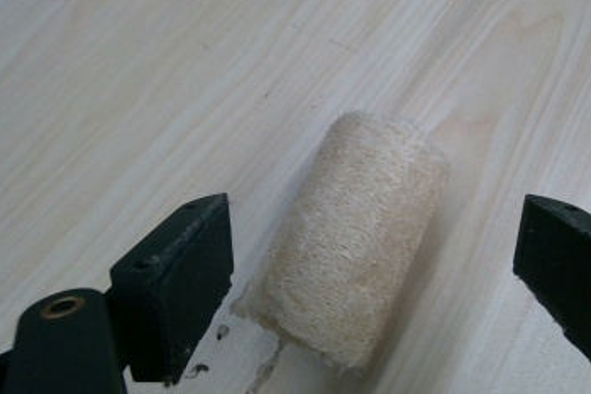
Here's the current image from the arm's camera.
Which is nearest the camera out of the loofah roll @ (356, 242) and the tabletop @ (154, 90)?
The closer one is the loofah roll.
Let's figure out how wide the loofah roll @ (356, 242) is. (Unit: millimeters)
The loofah roll @ (356, 242): about 44 millimeters.
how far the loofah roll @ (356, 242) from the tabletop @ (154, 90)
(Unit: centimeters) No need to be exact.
roughly 16 centimeters
